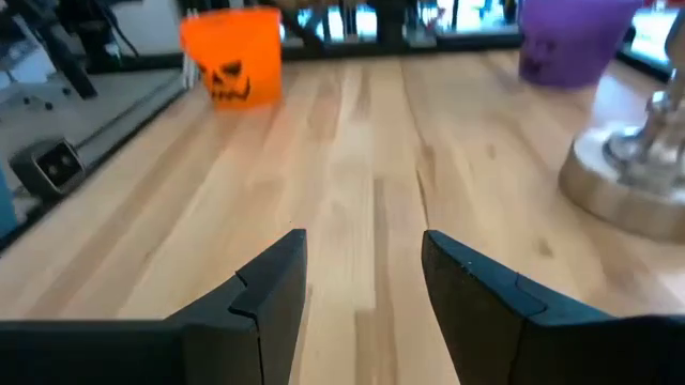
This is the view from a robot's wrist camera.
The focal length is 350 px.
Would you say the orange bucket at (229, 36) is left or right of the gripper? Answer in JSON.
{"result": "left"}

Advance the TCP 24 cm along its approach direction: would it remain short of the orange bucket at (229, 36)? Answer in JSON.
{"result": true}

